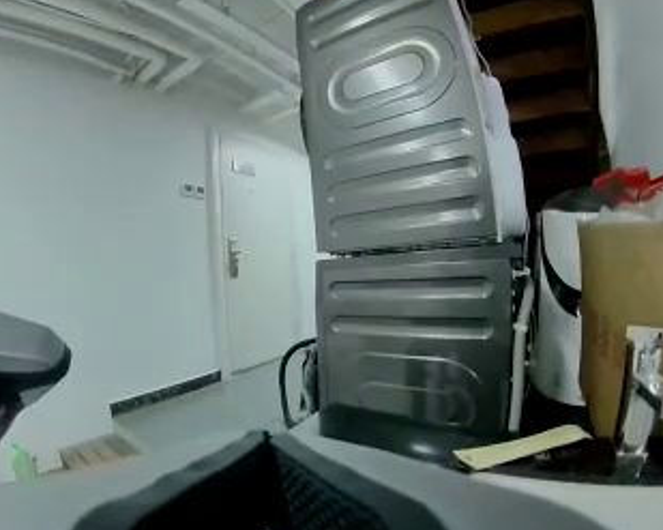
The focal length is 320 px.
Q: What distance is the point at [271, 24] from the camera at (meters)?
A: approximately 2.075 m
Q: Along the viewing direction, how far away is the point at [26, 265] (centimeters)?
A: approximately 131.2 cm
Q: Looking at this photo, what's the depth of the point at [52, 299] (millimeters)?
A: approximately 1433 mm
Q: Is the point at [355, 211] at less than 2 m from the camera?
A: yes
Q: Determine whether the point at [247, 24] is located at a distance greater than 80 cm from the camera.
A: yes
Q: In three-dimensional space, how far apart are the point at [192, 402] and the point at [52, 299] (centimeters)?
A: approximately 118.4 cm
